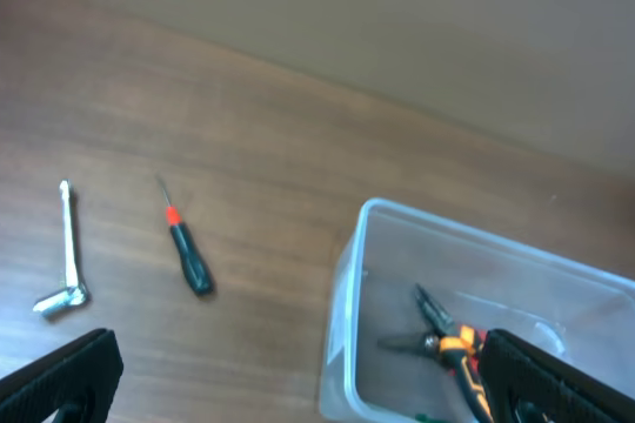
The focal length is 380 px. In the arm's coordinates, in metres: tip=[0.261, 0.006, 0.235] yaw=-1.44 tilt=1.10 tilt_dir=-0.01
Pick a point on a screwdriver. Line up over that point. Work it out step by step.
Screwdriver: at (196, 272)
Going straight down, the gripper lands: below the image
Error right in the image ≈ -0.035 m
Error up in the image ≈ 0.132 m
Image right, in the arm's axes = (cos(yaw), sin(yaw)) = (cos(-1.44), sin(-1.44)) = (0.130, -0.991)
Image up, in the arm's axes = (-sin(yaw), cos(yaw)) = (0.991, 0.130)
Move = error right × image right + error up × image up = -0.035 × (0.130, -0.991) + 0.132 × (0.991, 0.130) = (0.126, 0.052) m
Target = tip + move = (0.261, 0.006) + (0.126, 0.052) = (0.387, 0.058) m
Length of the move = √(0.126² + 0.052²) = 0.136 m
Already lined up (within 0.02 m)? 0.136 ≥ 0.02, so no
